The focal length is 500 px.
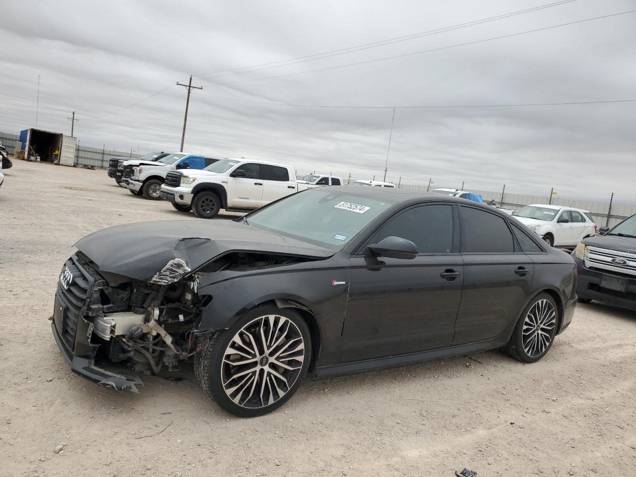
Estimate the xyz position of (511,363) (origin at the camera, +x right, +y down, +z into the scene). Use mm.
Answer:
(1991, 1291, 5141)

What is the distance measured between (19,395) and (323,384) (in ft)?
7.10

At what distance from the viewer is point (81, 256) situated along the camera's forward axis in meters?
3.80

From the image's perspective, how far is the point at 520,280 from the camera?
483 cm

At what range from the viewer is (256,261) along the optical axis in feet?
11.5

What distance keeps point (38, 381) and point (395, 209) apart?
2.93 m

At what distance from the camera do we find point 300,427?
11.0ft

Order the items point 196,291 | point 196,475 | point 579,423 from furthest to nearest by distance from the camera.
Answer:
1. point 579,423
2. point 196,291
3. point 196,475

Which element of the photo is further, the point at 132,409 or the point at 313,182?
the point at 313,182

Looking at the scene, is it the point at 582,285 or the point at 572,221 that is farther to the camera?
the point at 572,221

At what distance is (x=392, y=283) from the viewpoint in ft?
12.6

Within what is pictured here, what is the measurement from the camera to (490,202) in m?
24.8

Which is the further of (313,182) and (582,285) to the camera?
(313,182)

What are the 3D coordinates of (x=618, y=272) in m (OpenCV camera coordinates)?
(4.65, 0.52, 7.73)

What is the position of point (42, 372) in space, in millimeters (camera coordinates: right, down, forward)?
(-1984, 966, 3604)

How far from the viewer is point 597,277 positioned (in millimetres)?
7969

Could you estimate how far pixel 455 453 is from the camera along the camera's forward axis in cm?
328

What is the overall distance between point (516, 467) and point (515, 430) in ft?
1.75

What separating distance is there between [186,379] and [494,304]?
2.81 metres

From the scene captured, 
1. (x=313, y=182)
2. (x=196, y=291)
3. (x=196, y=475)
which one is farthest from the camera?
(x=313, y=182)

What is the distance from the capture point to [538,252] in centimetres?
523

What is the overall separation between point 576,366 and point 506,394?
141cm

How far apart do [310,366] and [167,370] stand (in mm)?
1125
